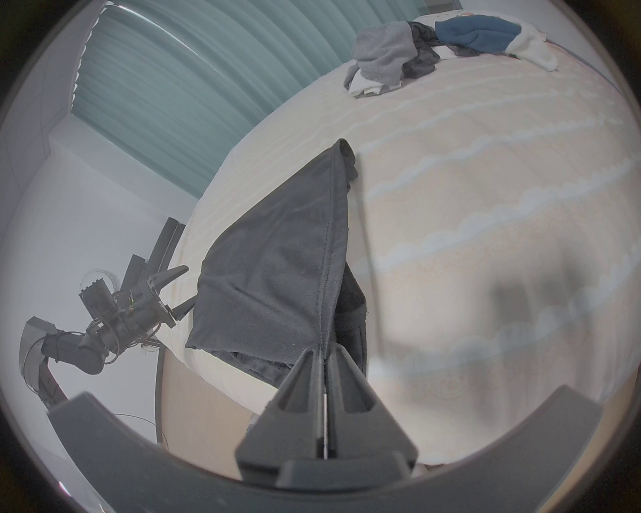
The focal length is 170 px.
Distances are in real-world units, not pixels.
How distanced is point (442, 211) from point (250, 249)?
22.1 centimetres

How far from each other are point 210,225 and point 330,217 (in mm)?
487

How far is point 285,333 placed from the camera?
0.461 feet

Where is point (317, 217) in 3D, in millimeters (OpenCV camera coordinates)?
(-3, -41, 177)

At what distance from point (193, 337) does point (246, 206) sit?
0.274m

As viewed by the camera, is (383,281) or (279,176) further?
(279,176)

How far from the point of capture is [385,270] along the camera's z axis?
126 mm

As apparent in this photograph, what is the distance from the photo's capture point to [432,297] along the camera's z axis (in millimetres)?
99

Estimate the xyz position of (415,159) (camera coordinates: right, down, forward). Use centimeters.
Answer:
(9.5, -9.8, 14.7)

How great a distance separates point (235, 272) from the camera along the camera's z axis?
0.226 m

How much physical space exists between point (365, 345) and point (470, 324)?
6.9 cm

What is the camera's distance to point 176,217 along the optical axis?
1890 mm

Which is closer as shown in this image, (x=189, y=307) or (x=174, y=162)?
(x=189, y=307)

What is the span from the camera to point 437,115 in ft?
0.491

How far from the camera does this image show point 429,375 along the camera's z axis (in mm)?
81

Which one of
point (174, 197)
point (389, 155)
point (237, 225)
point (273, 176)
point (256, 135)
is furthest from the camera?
point (174, 197)

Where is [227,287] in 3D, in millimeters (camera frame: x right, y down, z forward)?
(-129, 42, 223)

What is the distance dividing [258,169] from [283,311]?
1.347ft

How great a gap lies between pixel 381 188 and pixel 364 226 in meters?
0.044

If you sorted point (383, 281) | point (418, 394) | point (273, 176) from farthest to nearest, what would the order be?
point (273, 176)
point (383, 281)
point (418, 394)

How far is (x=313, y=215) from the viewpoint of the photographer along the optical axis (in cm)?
18.2

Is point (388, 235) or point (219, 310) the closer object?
point (388, 235)

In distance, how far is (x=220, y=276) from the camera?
9.81 inches
